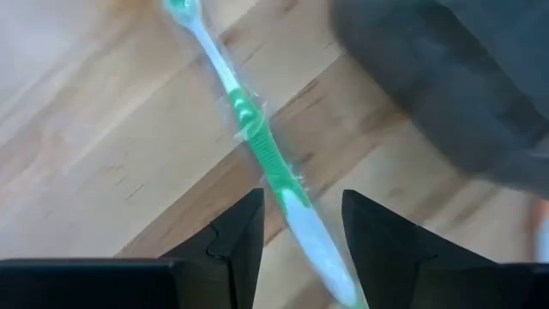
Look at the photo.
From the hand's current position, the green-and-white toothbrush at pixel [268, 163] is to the left.
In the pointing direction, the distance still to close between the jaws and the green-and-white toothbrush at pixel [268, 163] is 1.0 inches.
